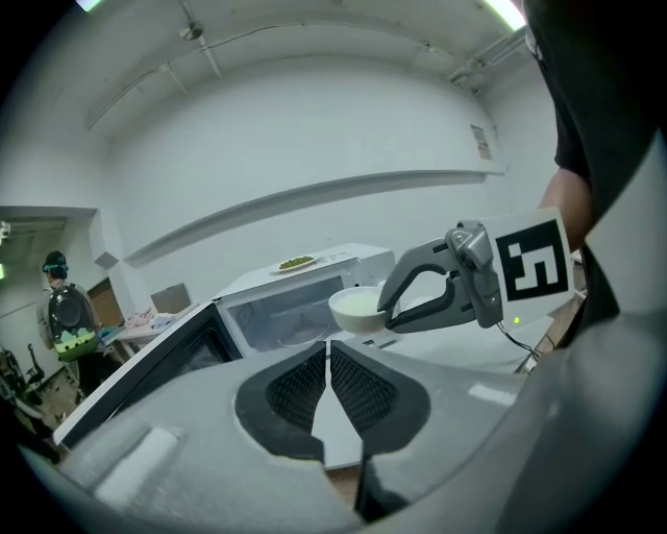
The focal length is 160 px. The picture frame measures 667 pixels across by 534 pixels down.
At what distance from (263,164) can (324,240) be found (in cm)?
87.8

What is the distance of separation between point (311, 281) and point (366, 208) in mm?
1368

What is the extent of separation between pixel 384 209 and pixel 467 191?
1450mm

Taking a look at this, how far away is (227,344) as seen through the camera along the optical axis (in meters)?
0.31

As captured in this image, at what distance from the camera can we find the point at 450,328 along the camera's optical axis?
0.36 metres

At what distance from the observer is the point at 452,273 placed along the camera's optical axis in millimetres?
140

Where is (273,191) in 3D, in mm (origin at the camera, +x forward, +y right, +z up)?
(1201, -478, 616)

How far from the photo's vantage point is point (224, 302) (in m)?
0.32

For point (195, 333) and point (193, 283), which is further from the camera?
point (193, 283)

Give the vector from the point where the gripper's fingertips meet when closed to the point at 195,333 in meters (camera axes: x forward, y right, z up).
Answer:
(0.117, -0.262, -0.074)

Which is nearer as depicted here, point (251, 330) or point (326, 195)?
point (251, 330)

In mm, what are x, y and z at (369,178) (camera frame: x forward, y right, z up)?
(1450, 388, 873)

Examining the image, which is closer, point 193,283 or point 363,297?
point 363,297

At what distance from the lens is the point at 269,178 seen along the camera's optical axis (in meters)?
1.17

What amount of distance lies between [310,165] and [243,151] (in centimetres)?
60.5

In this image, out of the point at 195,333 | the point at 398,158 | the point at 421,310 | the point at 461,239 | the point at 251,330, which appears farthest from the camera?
the point at 398,158

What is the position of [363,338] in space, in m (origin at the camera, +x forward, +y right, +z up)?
(0.393, 0.086, -0.196)

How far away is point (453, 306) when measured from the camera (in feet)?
0.45

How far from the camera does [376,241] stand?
1.59m

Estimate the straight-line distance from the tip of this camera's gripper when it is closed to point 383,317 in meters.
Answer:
0.10

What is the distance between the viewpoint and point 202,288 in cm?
136.3

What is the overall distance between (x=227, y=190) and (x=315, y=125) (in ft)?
3.15

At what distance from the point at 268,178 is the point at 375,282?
4.219ft

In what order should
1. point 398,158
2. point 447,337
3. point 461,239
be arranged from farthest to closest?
point 398,158 → point 447,337 → point 461,239

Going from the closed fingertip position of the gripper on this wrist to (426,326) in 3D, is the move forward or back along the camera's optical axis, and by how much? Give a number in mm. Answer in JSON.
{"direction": "forward", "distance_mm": 46}

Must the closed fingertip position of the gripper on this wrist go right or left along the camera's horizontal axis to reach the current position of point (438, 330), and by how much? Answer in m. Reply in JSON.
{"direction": "right", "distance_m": 0.296}

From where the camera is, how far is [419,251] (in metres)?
0.16
